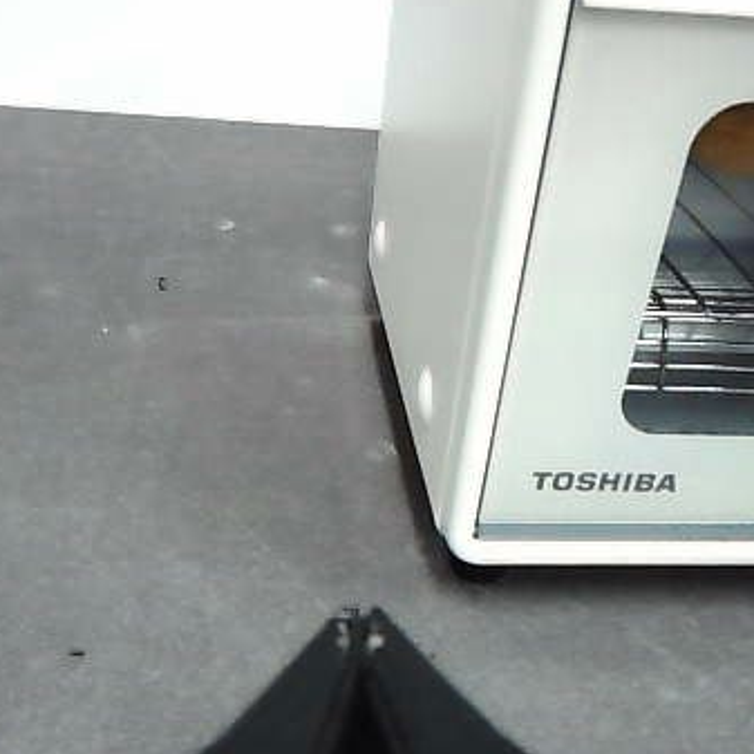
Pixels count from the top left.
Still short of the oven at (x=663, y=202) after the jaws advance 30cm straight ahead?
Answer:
no
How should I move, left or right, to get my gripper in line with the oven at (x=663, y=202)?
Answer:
The oven at (x=663, y=202)? right.
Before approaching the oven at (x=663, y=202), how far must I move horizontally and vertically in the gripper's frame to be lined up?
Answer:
You'd move 6.9cm to the right and 4.0cm up.
